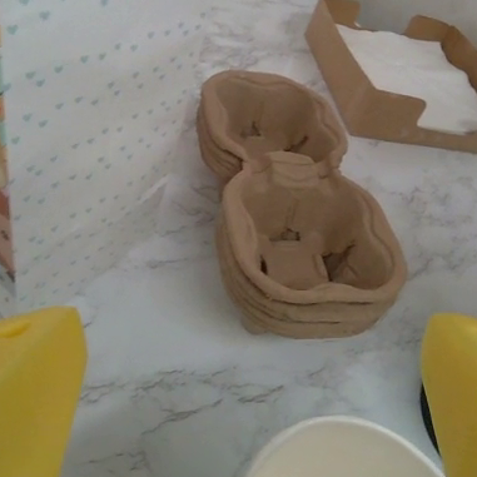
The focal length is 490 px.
**Question:** Relative to my fingertips, how far to the side is the cartoon-animal paper bag at (28, 19)? Round it.
**Answer:** left 3 in

**Question:** Along the approach direction, how far must the gripper still advance to reach the cartoon-animal paper bag at (28, 19)? Round it.
**Answer:** about 3 in

